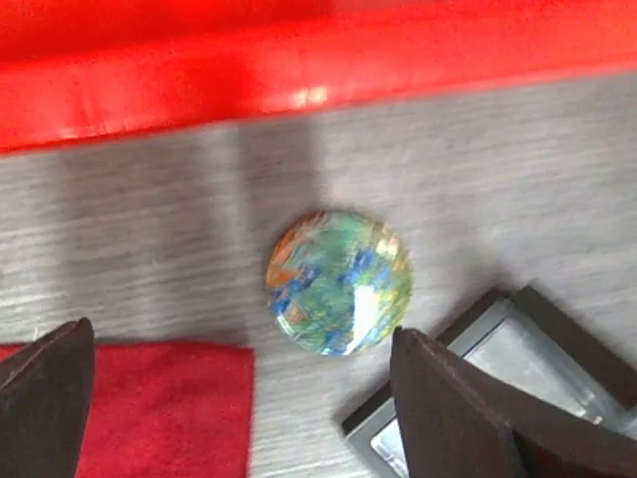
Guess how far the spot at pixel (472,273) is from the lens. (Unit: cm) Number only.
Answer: 19.6
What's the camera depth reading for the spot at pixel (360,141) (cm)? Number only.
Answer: 18.4
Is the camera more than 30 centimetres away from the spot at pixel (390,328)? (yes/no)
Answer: no
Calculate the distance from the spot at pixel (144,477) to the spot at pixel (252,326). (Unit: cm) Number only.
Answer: 5.9
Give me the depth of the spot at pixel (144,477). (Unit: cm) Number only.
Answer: 18.6
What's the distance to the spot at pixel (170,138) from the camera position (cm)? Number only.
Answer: 17.4
